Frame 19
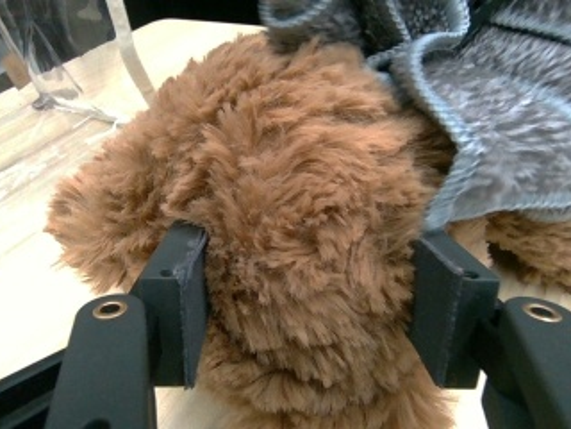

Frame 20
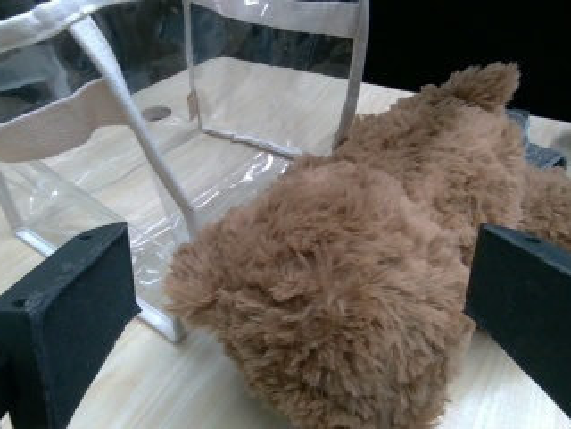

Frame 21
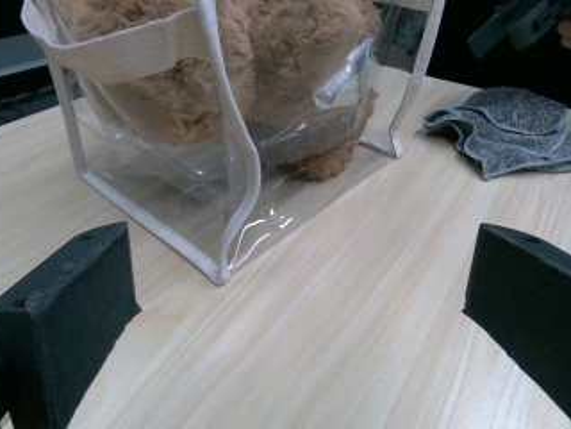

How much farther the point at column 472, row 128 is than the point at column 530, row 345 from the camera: 33.5cm.
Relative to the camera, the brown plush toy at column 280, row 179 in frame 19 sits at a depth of 8.2cm.
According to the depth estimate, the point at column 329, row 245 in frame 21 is 30.6cm from the camera.
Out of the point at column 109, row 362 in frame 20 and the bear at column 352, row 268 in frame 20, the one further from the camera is the point at column 109, row 362 in frame 20.
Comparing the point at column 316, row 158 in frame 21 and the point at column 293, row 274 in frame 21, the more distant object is the point at column 316, row 158 in frame 21.
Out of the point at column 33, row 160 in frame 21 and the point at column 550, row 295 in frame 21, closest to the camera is the point at column 550, row 295 in frame 21.
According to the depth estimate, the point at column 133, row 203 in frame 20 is 37.2cm from the camera.
